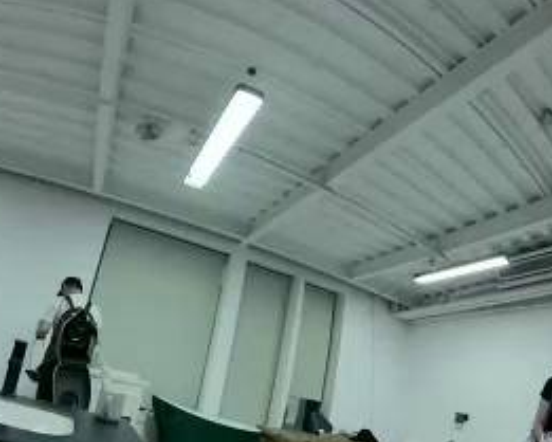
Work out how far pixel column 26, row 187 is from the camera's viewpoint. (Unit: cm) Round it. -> 304 cm
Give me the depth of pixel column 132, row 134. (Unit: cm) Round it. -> 286 cm
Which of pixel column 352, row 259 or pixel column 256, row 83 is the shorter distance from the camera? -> Pixel column 256, row 83
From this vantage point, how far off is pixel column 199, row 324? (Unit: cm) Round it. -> 369 cm
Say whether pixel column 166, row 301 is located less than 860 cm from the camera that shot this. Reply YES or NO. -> YES
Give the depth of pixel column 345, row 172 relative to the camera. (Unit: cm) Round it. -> 289 cm
